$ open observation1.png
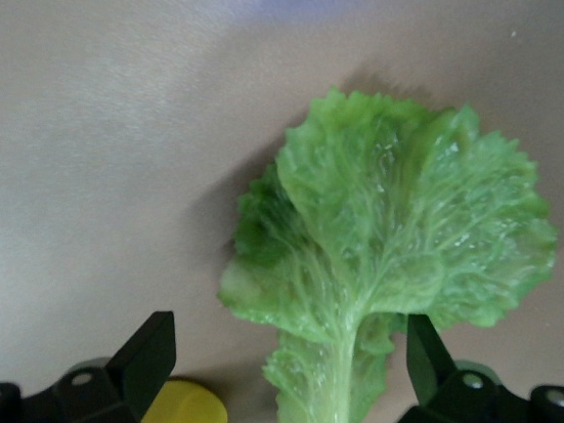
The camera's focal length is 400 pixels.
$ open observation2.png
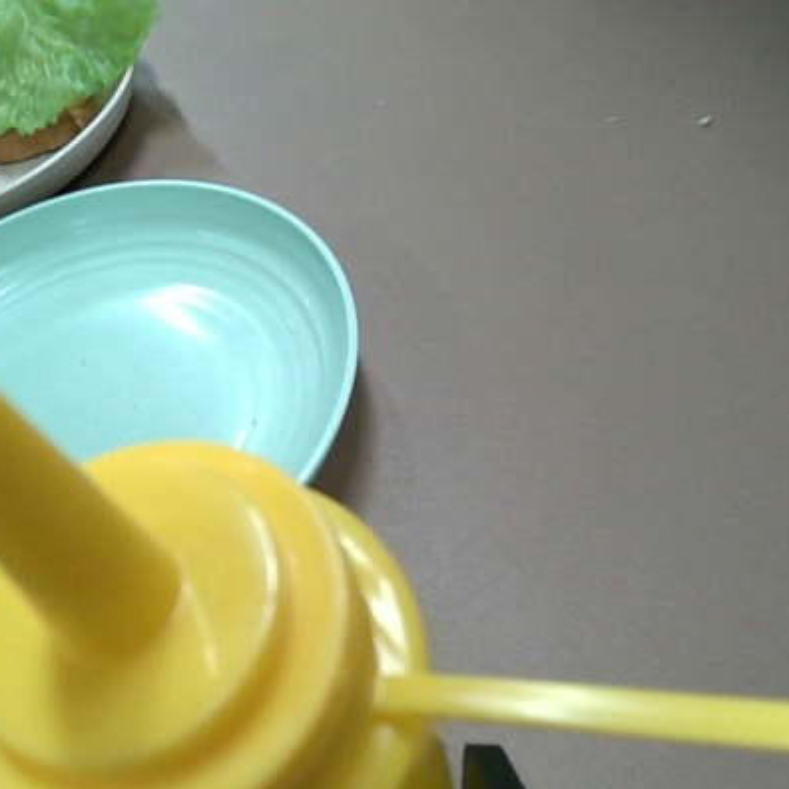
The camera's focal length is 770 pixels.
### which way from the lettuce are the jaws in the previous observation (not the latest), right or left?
left

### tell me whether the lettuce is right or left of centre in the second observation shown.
left

